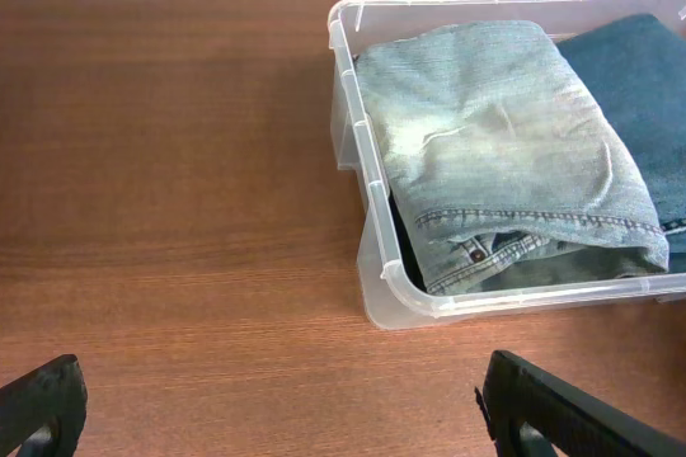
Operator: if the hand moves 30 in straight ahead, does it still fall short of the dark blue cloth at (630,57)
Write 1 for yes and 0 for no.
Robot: 0
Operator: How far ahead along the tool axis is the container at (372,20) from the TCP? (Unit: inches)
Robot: 13.5 in
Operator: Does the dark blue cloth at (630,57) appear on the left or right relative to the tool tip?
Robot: right
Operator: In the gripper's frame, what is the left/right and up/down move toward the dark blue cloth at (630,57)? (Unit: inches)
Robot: right by 12.0 in; up by 2.0 in
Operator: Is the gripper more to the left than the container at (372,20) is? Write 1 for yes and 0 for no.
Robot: 1
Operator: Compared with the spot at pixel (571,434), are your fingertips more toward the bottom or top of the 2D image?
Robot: top
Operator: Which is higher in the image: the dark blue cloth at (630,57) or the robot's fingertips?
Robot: the dark blue cloth at (630,57)
